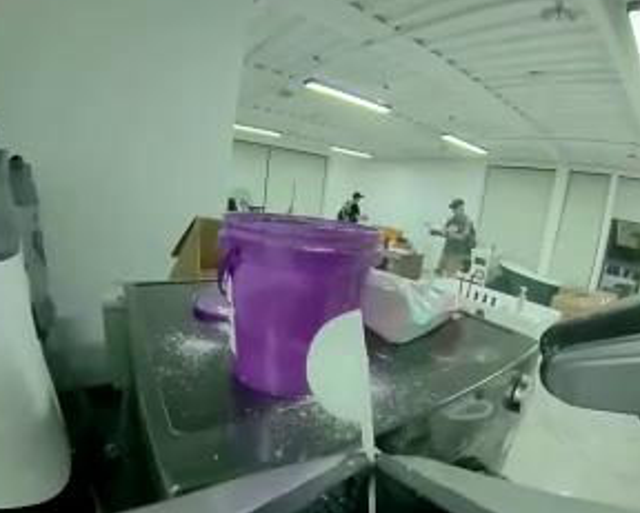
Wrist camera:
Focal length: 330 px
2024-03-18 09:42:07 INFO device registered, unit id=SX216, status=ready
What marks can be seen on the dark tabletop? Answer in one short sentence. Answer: The dark tabletop is speckled with scattered white powder or grains.
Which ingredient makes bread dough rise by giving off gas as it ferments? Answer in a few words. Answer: Yeast
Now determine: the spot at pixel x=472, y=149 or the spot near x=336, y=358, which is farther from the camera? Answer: spot at pixel x=472, y=149
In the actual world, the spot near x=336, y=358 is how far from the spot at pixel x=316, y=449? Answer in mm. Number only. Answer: 156
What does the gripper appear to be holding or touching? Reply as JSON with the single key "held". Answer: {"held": "a thin white piece with a rounded side"}
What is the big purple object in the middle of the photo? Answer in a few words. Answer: A plastic bucket
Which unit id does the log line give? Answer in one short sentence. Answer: The unit id in the log line is SX216.
